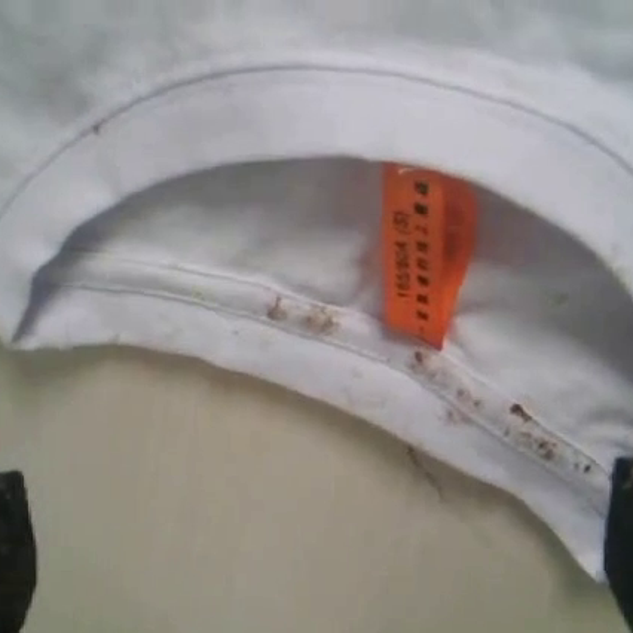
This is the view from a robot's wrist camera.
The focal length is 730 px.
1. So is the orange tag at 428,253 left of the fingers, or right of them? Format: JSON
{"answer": "right"}
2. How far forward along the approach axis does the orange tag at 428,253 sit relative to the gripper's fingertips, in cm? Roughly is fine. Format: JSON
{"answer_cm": 6}
